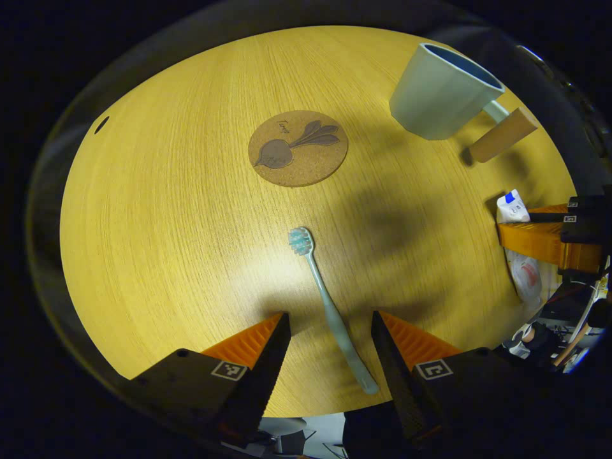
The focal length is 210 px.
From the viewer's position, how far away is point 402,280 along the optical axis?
136 mm

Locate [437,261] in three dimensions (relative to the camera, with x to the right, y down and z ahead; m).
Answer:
(0.104, 0.029, 0.137)

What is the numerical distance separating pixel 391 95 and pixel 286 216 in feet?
0.606

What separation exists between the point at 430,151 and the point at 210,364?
0.769 ft

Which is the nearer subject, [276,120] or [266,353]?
[266,353]

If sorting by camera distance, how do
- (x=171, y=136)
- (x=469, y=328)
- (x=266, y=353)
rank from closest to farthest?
(x=266, y=353), (x=469, y=328), (x=171, y=136)

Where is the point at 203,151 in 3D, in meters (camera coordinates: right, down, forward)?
(-0.095, -0.079, 0.156)

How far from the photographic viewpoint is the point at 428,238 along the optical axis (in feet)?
0.460

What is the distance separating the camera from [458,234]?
0.456 feet

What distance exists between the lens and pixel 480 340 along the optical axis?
0.120 metres

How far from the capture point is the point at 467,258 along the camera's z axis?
0.136 meters

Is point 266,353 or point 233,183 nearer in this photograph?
point 266,353

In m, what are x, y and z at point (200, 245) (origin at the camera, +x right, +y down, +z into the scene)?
(-0.083, 0.014, 0.144)

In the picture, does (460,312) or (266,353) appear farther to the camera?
(460,312)

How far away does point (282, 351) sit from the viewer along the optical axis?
112mm

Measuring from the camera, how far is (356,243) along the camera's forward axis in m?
0.141

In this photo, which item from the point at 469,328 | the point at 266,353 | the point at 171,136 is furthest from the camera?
the point at 171,136

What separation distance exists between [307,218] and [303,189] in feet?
0.082

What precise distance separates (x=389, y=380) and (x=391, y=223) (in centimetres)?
12.2

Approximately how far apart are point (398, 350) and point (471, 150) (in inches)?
7.32

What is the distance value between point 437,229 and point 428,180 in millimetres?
49

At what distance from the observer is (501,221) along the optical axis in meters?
0.125

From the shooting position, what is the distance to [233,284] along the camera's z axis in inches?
5.48
